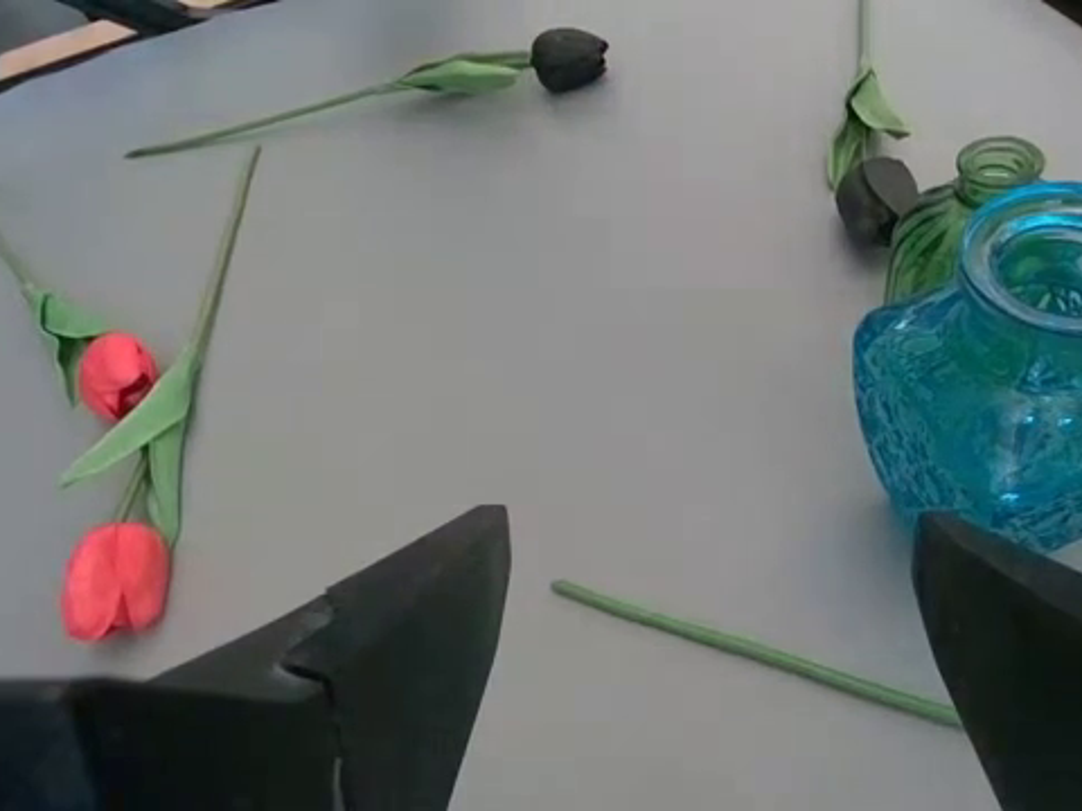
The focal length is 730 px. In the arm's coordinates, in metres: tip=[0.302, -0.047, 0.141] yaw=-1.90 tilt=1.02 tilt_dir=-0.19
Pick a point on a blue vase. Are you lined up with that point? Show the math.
Blue vase: pixel (1040, 413)
Where the gripper would land, going straight down: (794, 752)
Gap right in the picture ≈ 0.067 m
Gap up in the picture ≈ 0.047 m
Picture right, in the arm's axes = (cos(yaw), sin(yaw)) = (cos(-1.90), sin(-1.90)) = (-0.323, -0.946)
Picture up, in the arm's axes = (-sin(yaw), cos(yaw)) = (0.946, -0.323)
Move = gap right * picture right + gap up * picture up = 0.067 * (-0.323, -0.946) + 0.047 * (0.946, -0.323) = (0.023, -0.079) m
New position = tip + move = (0.302, -0.047) + (0.023, -0.079) = (0.325, -0.126) m
Length of the move = sqrt(0.023^2 + (-0.079)^2) = 0.082 m
Lined up (within 0.02 m)? 0.082 >= 0.02, so no
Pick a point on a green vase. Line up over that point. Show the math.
Green vase: pixel (999, 161)
Where the gripper would land, going straight down: (794, 752)
Gap right in the picture ≈ 0.091 m
Gap up in the picture ≈ 0.159 m
Picture right, in the arm's axes = (cos(yaw), sin(yaw)) = (cos(-1.90), sin(-1.90)) = (-0.323, -0.946)
Picture up, in the arm's axes = (-sin(yaw), cos(yaw)) = (0.946, -0.323)
Move = gap right * picture right + gap up * picture up = 0.091 * (-0.323, -0.946) + 0.159 * (0.946, -0.323) = (0.121, -0.137) m
New position = tip + move = (0.302, -0.047) + (0.121, -0.137) = (0.423, -0.184) m
Length of the move = sqrt(0.121^2 + (-0.137)^2) = 0.183 m
Lined up before moving (within 0.02 m)? 0.183 >= 0.02, so no
